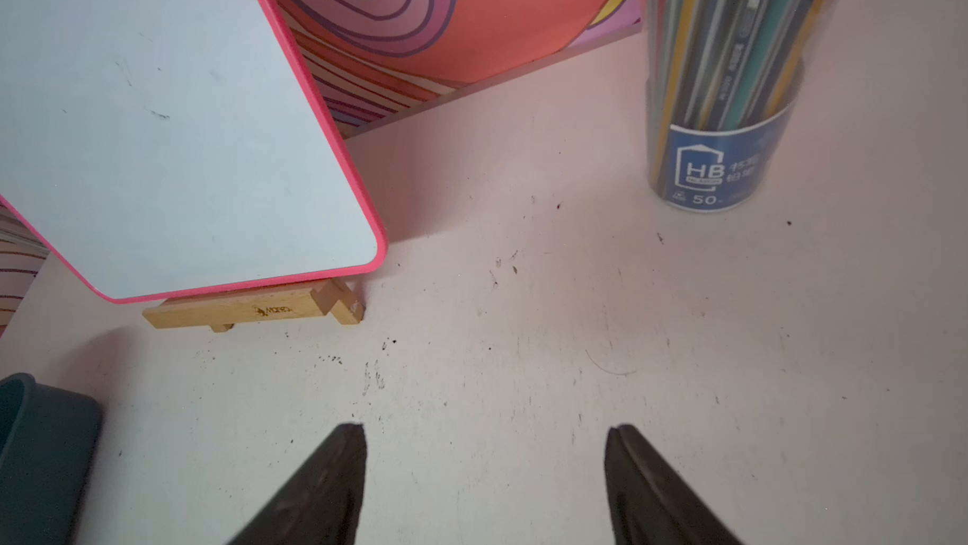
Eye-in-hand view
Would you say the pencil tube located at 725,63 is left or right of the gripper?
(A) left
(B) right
(B)
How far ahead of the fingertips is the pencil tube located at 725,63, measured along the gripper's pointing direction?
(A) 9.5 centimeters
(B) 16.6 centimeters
(A)
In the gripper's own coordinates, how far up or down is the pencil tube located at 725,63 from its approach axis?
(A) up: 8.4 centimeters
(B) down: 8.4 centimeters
(A)
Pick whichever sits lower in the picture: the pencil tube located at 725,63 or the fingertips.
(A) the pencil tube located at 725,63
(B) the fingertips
(B)
